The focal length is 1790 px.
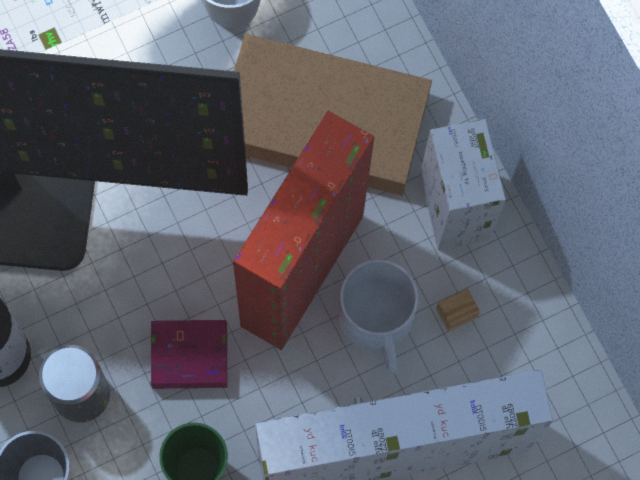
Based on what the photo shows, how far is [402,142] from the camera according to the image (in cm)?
209.2

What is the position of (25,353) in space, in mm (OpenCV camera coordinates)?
(-334, 129, 2024)

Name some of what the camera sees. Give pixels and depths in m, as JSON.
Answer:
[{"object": "box", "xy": [189, 354], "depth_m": 2.038}]

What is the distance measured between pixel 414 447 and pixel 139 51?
2.088 ft

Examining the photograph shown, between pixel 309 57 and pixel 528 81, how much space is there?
1.096 ft

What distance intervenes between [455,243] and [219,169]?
327 mm

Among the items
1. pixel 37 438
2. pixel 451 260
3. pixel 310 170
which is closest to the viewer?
pixel 310 170

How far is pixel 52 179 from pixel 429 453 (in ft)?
1.859

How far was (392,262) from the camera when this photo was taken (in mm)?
2017

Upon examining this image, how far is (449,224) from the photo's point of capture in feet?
6.580

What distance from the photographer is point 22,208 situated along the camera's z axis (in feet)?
6.896

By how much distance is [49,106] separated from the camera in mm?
1777

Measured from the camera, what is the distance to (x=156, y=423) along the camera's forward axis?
204.6cm

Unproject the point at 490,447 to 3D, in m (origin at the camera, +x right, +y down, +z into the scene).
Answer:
(0.186, 0.226, 1.946)

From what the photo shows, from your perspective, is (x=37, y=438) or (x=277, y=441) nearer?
(x=277, y=441)

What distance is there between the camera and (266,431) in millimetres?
1838

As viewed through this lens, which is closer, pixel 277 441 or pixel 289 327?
pixel 277 441

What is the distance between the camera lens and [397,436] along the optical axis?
1839 mm
